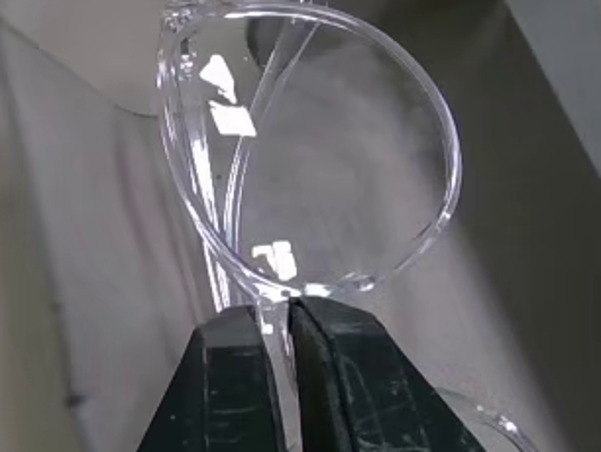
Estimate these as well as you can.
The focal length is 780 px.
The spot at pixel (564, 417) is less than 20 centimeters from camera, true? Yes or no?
yes
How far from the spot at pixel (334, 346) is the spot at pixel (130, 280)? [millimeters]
Around 52 millimeters.
